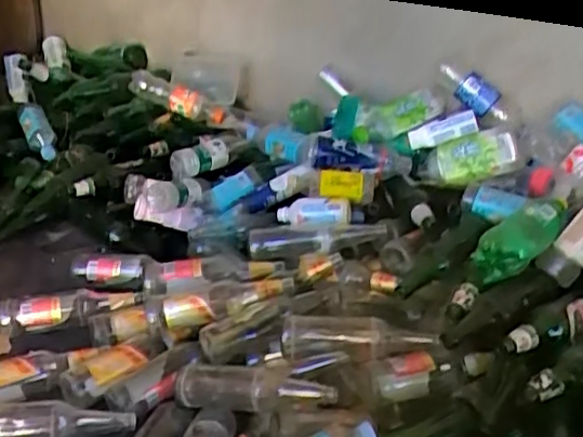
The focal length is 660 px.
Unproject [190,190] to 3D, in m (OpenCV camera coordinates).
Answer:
(-0.222, -0.061, 1.445)

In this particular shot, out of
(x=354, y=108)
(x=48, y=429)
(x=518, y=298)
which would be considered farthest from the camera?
(x=354, y=108)

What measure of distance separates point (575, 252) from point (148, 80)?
1.062m

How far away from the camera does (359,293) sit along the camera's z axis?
1166 mm

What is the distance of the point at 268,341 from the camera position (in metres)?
1.122

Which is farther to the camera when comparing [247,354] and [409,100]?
[409,100]

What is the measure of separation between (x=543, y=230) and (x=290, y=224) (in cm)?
45.4

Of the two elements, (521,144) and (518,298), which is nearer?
(518,298)

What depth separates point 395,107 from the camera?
1.393 m

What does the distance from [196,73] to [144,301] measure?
731 mm

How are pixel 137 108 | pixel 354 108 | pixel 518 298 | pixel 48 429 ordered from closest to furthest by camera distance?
pixel 48 429, pixel 518 298, pixel 354 108, pixel 137 108

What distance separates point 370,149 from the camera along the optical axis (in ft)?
4.459

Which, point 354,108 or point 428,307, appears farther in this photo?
point 354,108

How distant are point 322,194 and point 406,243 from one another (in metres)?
0.199

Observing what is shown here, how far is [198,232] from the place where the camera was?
1.316 m

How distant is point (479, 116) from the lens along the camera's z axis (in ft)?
4.459

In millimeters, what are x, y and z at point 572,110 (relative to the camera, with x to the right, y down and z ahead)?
(549, -210, 1311)

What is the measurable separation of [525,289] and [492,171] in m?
0.318

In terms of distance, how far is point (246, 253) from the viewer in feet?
4.261

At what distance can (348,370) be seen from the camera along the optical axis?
42.52 inches

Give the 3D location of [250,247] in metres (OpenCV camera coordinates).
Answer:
(-0.078, 0.054, 1.243)

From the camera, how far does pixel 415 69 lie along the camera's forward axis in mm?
1320

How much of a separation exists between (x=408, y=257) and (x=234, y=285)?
0.317 meters
